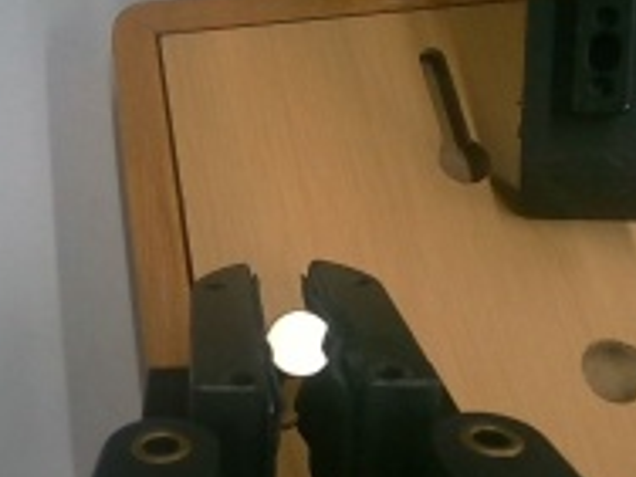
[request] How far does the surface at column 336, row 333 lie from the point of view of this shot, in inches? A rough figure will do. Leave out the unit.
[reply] 3
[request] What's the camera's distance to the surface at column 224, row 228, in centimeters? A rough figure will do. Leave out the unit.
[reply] 13
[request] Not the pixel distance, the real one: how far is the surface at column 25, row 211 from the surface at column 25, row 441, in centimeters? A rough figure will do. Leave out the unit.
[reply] 4
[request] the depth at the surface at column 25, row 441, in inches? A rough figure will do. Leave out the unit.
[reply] 5
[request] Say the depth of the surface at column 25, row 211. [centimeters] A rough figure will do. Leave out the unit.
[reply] 13
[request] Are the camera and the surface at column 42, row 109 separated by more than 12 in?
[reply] No.
